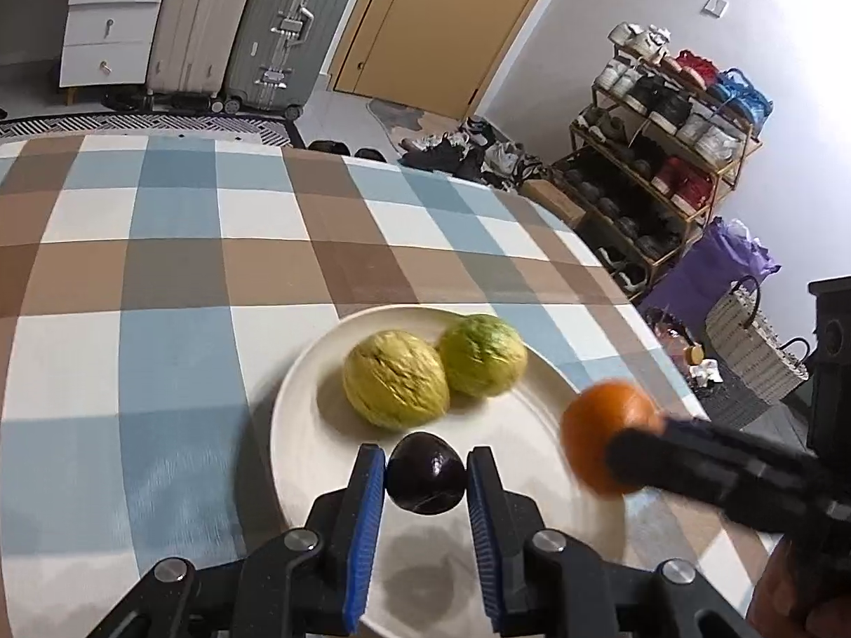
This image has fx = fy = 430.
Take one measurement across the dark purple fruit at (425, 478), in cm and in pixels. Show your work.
Physical span ≈ 2.4 cm
Endpoints: (414, 513), (439, 437)
Span in pixels = sqrt((439 - 414)^2 + (513 - 437)^2) = 80 px
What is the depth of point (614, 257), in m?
1.569
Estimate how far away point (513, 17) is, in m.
1.860
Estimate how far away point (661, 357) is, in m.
0.425
